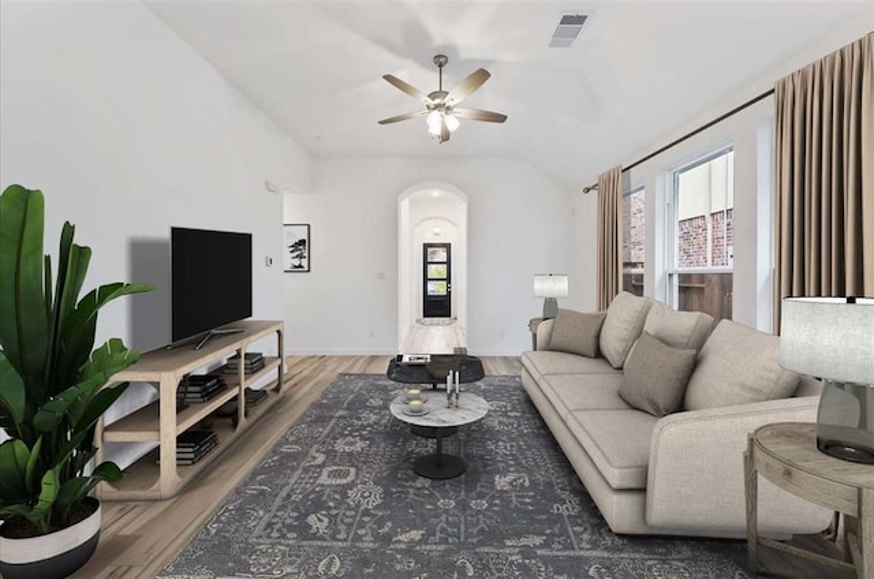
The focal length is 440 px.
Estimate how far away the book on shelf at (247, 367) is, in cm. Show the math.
Endpoints: (222, 368), (265, 365)
Physical size ≈ 33.8 cm
Size in pixels = √((265 − 222)² + (368 − 365)²) = 43 px
Distance = focal length × physical size / size in pixels = 440 × 33.8 / 43 = 345.9 cm
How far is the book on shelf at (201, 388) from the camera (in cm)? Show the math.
Endpoints: (177, 390), (226, 386)
Physical size ≈ 30.8 cm
Size in pixels = √((226 − 177)² + (390 − 386)²) = 49 px
Distance = focal length × physical size / size in pixels = 440 × 30.8 / 49 = 276.6 cm
